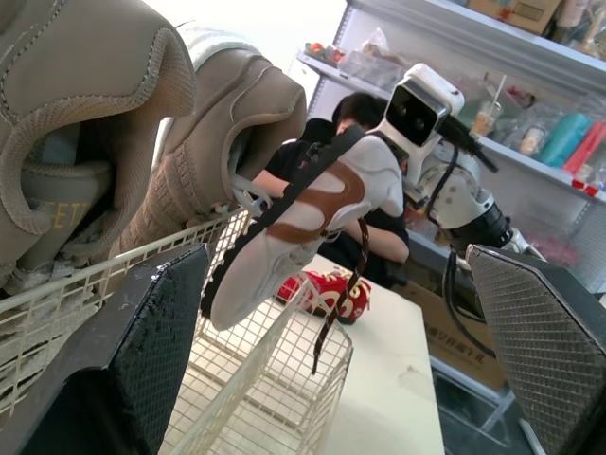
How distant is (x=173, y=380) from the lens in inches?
3.01

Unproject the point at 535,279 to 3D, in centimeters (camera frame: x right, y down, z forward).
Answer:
(4.7, 1.1, 7.5)

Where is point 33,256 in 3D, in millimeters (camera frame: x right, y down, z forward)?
(-106, 12, 145)

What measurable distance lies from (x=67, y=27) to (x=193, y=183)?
0.457 feet

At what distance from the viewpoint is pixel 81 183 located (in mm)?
152

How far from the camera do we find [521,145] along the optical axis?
55.91 inches

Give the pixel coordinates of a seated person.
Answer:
[365,114]

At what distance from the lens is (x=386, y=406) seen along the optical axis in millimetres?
465

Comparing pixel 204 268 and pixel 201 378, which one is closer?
pixel 204 268

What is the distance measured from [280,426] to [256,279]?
21.9 cm

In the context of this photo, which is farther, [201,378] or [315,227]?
[201,378]

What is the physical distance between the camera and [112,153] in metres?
0.159

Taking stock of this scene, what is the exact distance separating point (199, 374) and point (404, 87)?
0.330 meters

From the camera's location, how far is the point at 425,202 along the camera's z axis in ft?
1.184

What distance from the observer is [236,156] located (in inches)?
10.59

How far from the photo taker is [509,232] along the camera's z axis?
0.385m

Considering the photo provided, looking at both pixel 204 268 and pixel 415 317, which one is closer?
pixel 204 268

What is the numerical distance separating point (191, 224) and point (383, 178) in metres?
0.130
